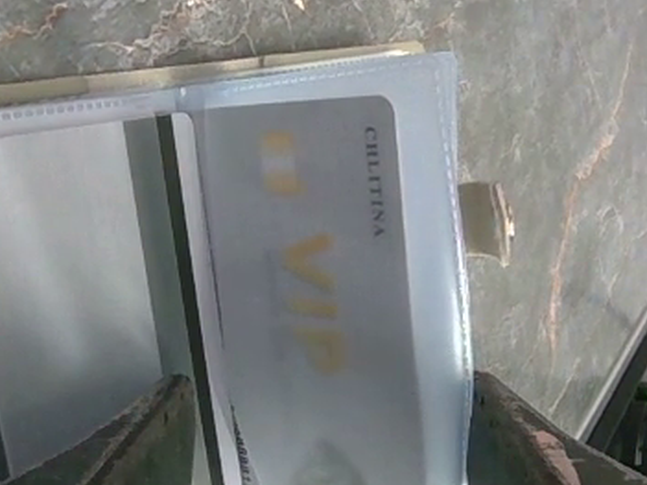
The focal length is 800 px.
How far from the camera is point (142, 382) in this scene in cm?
14.5

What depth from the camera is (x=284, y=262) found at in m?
0.14

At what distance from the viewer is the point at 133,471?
0.336ft

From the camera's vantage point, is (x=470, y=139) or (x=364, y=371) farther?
(x=470, y=139)

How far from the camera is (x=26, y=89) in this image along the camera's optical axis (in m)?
0.14

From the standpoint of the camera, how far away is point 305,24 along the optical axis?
199 millimetres

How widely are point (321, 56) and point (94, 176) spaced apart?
0.09 metres

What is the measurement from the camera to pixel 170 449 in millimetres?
125

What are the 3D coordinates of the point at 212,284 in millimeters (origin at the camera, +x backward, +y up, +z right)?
(-159, -9, -22)

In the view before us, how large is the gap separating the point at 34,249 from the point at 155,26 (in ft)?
0.19

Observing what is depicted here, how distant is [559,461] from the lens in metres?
0.10

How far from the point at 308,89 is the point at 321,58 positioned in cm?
7.2

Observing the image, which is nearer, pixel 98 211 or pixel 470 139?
pixel 98 211

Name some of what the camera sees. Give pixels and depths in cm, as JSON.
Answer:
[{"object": "pale credit card", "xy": [325, 312], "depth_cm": 14.1}, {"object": "open card holder", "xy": [39, 273], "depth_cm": 12.5}]

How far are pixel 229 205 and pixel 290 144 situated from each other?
21 millimetres

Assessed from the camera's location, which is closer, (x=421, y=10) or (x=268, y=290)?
(x=268, y=290)

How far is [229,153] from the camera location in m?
0.15

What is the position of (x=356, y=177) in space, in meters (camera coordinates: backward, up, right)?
(-0.131, 0.010, 0.005)
